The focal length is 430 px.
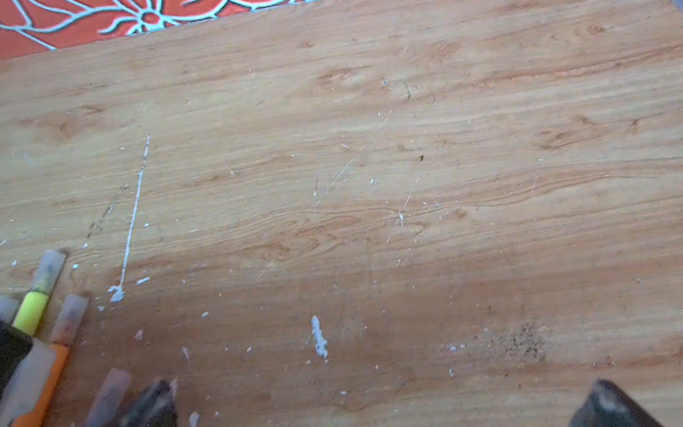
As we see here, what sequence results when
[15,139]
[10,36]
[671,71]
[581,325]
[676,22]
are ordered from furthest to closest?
[10,36] → [15,139] → [676,22] → [671,71] → [581,325]

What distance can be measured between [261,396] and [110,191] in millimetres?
254

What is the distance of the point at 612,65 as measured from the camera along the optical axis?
0.37 metres

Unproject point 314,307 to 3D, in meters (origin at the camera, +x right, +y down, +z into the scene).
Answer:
(-0.018, 0.062, 0.324)

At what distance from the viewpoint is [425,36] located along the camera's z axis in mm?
456

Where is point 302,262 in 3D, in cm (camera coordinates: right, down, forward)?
(-2.8, 3.3, 34.6)

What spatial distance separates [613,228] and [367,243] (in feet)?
0.59

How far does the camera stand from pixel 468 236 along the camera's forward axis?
0.32 metres

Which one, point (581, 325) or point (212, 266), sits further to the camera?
point (212, 266)

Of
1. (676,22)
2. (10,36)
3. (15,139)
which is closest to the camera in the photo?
(676,22)

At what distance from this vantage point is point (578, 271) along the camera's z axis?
0.29 metres

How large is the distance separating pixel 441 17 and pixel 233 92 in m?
0.25

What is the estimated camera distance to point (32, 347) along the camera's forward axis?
0.22 m

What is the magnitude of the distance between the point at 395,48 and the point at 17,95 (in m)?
0.48

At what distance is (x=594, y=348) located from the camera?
26.5 centimetres

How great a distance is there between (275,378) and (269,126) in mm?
227

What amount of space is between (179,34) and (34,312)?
35.2 cm

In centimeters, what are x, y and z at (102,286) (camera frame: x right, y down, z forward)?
(-19.2, 5.3, 38.0)

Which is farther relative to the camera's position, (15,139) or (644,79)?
(15,139)

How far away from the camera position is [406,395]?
0.28m

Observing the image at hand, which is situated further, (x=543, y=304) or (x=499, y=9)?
(x=499, y=9)

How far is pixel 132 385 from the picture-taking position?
0.33 metres

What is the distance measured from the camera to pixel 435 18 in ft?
1.54
